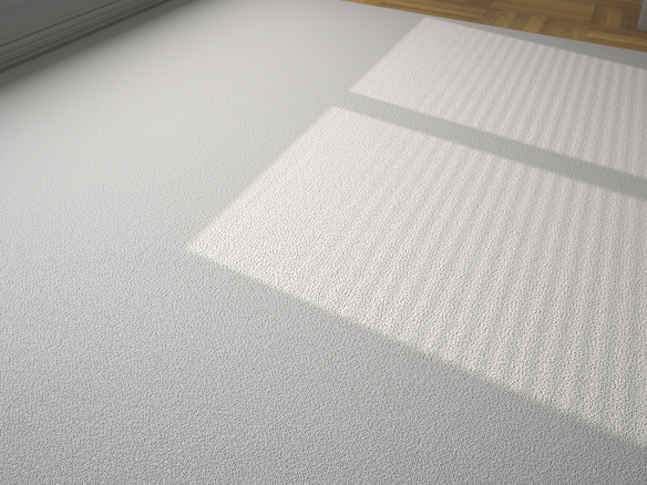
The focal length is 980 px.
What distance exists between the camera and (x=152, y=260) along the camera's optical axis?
7.31 ft

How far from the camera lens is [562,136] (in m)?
3.31

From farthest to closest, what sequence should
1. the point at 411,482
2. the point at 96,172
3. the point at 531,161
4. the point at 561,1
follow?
the point at 561,1 → the point at 531,161 → the point at 96,172 → the point at 411,482

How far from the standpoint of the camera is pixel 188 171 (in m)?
2.71

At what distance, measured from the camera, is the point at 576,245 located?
8.40ft

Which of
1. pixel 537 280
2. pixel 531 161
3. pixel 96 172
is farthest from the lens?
pixel 531 161

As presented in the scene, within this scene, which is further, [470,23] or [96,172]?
[470,23]

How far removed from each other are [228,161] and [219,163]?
0.03 m

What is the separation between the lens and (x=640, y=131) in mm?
3458

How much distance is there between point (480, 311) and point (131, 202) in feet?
3.04

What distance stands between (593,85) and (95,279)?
2.47m

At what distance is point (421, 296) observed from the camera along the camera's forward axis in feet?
7.30

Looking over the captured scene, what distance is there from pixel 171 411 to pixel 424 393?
49 cm

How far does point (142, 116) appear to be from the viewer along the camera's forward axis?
3.05m

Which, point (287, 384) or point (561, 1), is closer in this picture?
point (287, 384)

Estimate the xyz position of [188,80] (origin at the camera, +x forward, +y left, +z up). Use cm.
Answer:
(343, 48, 57)

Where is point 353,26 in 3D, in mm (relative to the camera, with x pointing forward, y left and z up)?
(4369, -136, 970)

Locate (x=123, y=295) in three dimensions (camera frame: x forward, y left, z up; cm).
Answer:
(208, 43, -11)

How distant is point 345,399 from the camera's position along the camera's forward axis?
184cm

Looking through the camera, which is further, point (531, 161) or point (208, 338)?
point (531, 161)

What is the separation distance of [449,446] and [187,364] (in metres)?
0.51

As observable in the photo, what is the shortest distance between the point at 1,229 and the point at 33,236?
83mm

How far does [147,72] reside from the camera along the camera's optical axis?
3.46 m
